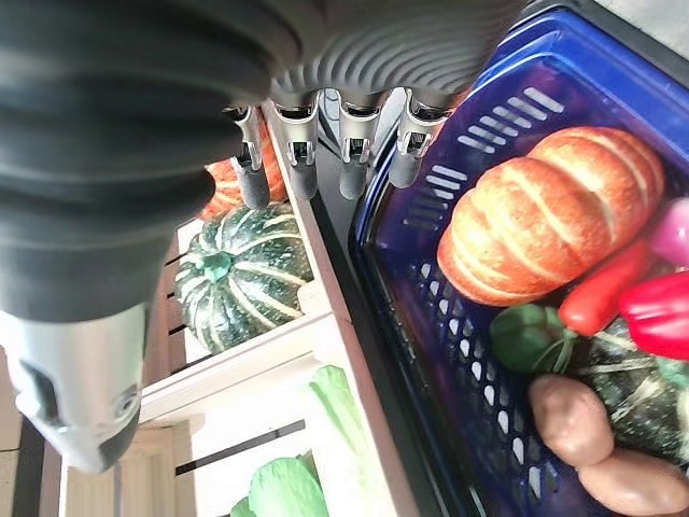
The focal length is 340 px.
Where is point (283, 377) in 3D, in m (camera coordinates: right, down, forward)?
(-0.054, 0.124, 0.411)

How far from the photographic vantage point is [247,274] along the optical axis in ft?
1.235

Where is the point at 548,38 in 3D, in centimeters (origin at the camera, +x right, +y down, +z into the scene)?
(17.0, -18.3, 26.4)

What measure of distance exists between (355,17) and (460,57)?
3.0 cm

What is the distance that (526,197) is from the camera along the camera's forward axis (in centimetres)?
28.1

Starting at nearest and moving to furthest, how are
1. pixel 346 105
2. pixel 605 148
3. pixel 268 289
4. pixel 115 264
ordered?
pixel 115 264
pixel 346 105
pixel 605 148
pixel 268 289

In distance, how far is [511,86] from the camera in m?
0.302

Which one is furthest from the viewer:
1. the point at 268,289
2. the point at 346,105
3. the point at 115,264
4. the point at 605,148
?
the point at 268,289

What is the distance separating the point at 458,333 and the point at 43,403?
392 millimetres

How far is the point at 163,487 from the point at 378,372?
32.2 cm

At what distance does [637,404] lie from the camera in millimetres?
323

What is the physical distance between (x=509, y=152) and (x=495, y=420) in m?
0.286

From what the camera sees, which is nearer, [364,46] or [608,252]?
[364,46]

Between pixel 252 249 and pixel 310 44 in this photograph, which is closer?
pixel 310 44

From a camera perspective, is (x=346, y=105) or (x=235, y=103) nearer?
(x=235, y=103)

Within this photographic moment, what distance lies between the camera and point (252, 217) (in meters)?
0.420

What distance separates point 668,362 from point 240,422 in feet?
1.499

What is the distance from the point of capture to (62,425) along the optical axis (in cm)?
7.8

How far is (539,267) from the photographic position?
289 millimetres

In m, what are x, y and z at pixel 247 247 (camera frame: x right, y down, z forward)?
(-0.094, -0.032, 0.396)

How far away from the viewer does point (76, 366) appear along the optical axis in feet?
0.230

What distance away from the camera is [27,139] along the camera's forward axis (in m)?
0.046

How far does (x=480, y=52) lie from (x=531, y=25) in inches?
10.16
